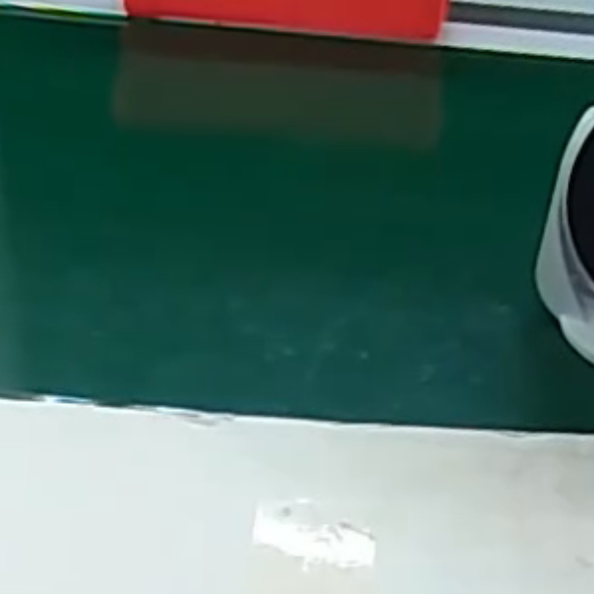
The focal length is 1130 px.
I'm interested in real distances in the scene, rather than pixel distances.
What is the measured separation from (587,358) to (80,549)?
0.25 meters

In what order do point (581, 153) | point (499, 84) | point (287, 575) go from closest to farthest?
1. point (287, 575)
2. point (581, 153)
3. point (499, 84)

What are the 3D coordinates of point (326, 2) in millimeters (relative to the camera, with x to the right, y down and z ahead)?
(21, -200, 782)

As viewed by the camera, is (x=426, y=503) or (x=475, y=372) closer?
(x=426, y=503)

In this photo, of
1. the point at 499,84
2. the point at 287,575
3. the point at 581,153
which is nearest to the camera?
the point at 287,575

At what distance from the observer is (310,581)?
399 mm

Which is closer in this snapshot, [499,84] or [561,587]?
[561,587]

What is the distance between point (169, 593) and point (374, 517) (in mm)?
83

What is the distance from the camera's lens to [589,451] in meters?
0.46

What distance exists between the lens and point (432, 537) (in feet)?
1.37

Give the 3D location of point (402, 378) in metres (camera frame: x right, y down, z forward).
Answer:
(0.047, 0.037, 0.505)

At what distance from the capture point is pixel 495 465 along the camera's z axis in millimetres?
446

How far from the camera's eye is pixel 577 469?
448 mm

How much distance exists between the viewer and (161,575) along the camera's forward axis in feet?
1.31

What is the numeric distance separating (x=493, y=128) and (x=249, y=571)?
0.54m

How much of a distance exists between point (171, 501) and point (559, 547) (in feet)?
0.48

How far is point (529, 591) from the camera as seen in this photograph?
0.40 m

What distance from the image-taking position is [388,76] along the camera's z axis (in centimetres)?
85.2

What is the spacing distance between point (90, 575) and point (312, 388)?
5.41 inches

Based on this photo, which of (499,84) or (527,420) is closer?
(527,420)

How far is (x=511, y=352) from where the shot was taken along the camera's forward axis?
0.53 metres

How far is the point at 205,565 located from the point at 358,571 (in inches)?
2.17

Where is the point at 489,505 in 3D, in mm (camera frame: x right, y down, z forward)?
(74, 81, 431)
